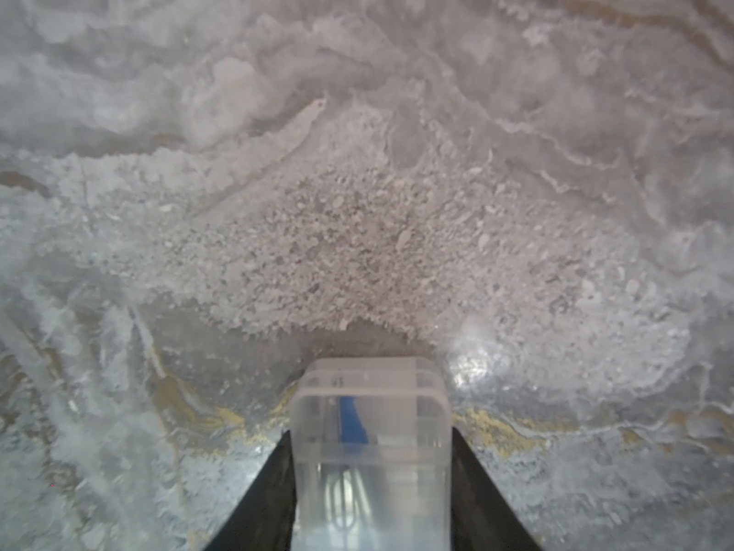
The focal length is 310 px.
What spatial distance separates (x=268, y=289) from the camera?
0.296 ft

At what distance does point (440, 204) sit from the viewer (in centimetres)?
8.5

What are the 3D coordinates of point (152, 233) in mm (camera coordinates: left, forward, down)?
(61, 87, -11)

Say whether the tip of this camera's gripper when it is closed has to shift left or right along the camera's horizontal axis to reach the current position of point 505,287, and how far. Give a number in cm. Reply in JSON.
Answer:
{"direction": "right", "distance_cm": 4.1}

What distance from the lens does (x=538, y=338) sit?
92 mm

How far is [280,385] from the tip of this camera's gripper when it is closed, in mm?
31

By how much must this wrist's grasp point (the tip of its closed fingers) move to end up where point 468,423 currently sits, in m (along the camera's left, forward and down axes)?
(-0.033, 0.003, -0.005)

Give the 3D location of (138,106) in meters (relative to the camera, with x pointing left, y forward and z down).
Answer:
(0.060, 0.080, -0.042)

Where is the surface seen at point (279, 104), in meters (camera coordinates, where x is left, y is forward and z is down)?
(0.023, 0.080, -0.042)

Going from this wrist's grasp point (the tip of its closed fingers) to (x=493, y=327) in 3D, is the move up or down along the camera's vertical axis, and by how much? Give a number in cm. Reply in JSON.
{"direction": "up", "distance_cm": 3.4}

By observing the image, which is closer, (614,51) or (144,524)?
(614,51)

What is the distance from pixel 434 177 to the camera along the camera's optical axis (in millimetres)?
83

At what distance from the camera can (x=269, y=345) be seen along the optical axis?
9.4 centimetres

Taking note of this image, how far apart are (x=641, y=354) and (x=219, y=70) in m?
0.14

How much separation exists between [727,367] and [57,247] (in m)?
0.20

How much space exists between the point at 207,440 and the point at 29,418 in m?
0.06

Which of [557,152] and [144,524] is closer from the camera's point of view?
[557,152]

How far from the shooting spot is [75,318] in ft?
0.30

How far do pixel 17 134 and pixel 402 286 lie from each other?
0.11m

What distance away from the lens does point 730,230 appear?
0.09 metres

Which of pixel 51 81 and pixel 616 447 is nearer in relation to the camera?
pixel 51 81

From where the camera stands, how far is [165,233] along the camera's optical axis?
0.09 m

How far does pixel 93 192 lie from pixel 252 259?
46mm

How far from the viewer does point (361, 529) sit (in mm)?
84
